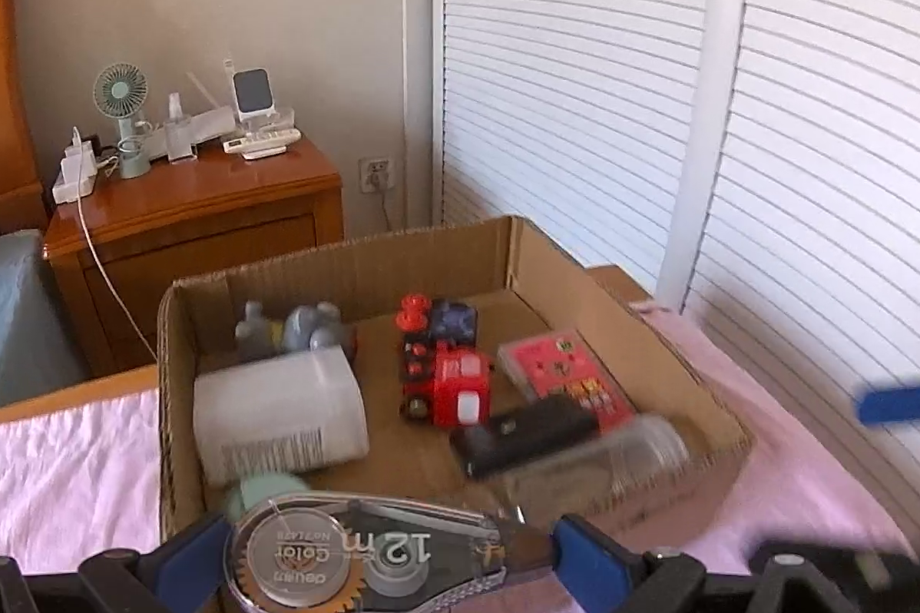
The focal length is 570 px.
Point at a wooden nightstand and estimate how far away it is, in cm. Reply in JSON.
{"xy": [201, 208], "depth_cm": 77.7}
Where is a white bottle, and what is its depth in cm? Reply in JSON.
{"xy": [278, 419], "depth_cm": 26.8}
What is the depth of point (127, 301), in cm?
81.4
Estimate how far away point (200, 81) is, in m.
0.98
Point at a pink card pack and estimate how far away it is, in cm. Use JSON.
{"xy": [566, 369], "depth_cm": 32.5}
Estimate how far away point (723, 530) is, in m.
0.27
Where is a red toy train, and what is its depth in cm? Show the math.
Pixel: (447, 369)
Opposite edges: (401, 362), (485, 358)
Size in the image = √((485 − 401)² + (362 − 358)²) = 84 px
Real size ≈ 4.7 cm
Distance from the camera = focal length × real size ÷ size in the image = 570 × 4.7 ÷ 84 = 31.9 cm
